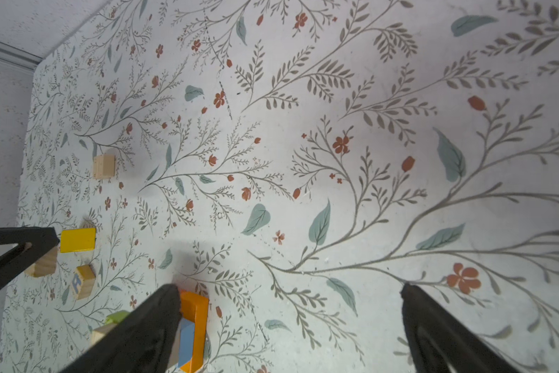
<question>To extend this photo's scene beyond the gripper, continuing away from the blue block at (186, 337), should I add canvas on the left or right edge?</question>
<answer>right</answer>
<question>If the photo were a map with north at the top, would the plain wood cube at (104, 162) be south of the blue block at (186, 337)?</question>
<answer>no</answer>
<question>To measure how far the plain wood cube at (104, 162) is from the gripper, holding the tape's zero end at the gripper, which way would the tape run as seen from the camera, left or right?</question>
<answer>left</answer>
